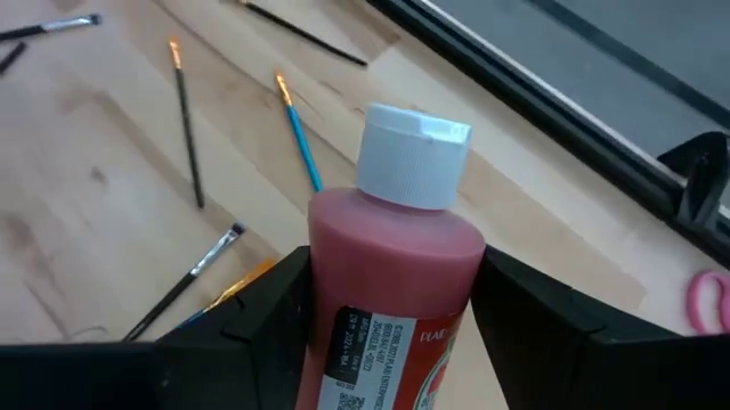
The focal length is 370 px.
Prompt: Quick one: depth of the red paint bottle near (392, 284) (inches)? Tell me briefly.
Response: Estimated at 3.2 inches.

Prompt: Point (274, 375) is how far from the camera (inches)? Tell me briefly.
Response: 2.8 inches.

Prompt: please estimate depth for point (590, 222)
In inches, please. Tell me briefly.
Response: Looks like 10.9 inches.

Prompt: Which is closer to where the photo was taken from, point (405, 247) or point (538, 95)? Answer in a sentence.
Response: That would be point (405, 247).

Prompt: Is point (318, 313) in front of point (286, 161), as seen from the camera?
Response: yes

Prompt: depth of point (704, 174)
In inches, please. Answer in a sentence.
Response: The depth is 10.2 inches.

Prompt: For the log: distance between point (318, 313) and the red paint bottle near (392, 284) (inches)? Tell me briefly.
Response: Roughly 0.9 inches in a straight line.

